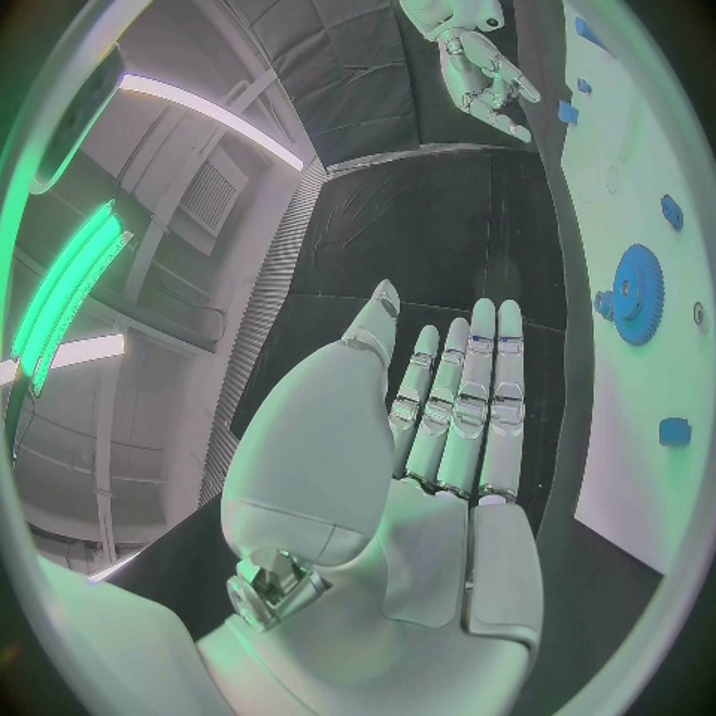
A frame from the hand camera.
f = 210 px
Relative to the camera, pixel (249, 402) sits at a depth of 1.08 m.
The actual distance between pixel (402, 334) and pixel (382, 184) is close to 0.75 m.
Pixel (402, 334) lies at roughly 0.74 m from the camera.
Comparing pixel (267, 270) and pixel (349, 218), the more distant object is pixel (267, 270).
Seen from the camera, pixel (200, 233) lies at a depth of 1.43 m.
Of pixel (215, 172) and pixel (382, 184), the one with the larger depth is pixel (215, 172).
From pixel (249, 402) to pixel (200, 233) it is 1.51 m.
